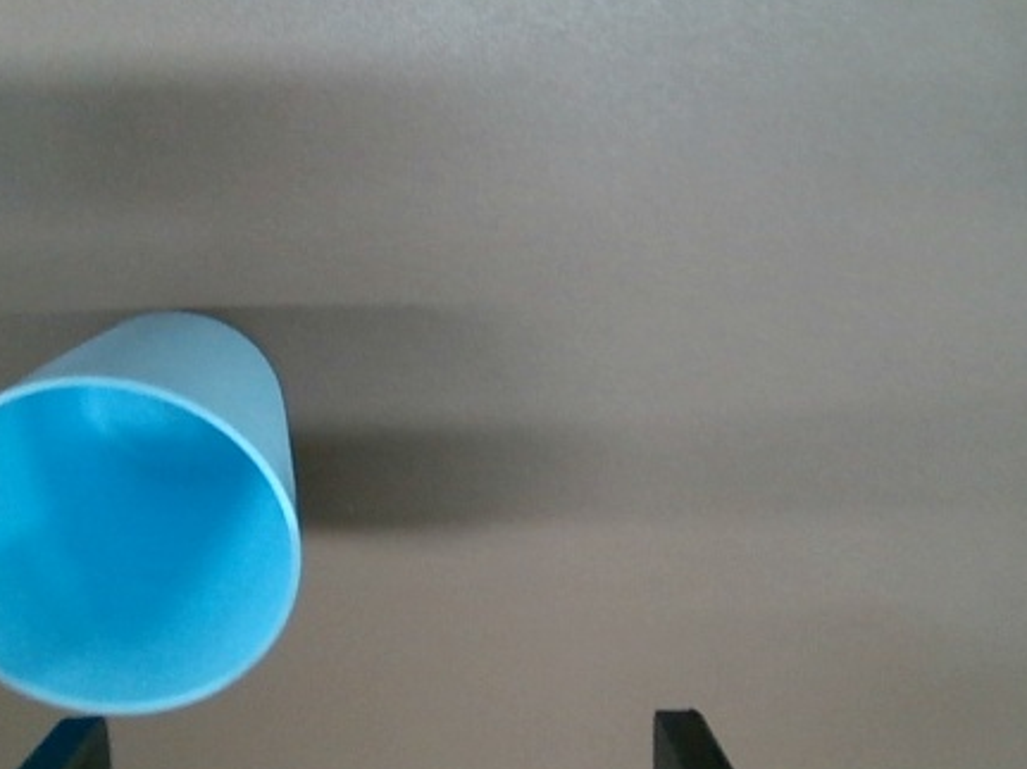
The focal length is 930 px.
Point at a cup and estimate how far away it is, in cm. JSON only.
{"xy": [103, 551], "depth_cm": 23.4}
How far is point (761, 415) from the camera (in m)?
0.268
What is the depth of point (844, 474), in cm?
27.7
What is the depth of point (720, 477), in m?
0.274
